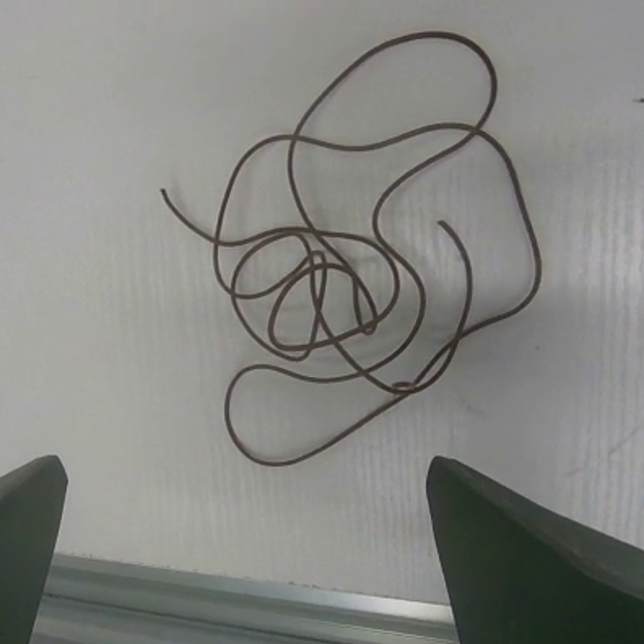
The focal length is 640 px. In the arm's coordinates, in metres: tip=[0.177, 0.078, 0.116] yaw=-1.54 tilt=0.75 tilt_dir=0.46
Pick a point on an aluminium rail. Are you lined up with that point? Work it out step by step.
Aluminium rail: pixel (210, 620)
Going straight down, the gripper lands at: (346, 380)
Error right in the picture ~ -0.063 m
Error up in the picture ~ -0.122 m
Picture right, in the arm's axes = (cos(yaw), sin(yaw)) = (cos(-1.54), sin(-1.54)) = (0.031, -1.000)
Picture up, in the arm's axes = (-sin(yaw), cos(yaw)) = (1.000, 0.031)
Move = error right * picture right + error up * picture up = -0.063 * (0.031, -1.000) + (-0.122) * (1.000, 0.031) = (-0.124, 0.059) m
Goal = tip + move = (0.177, 0.078) + (-0.124, 0.059) = (0.053, 0.137) m
Distance to move = sqrt((-0.124)**2 + 0.059**2) = 0.137 m
Lined up (within 0.02 m)? 0.137 >= 0.02, so no
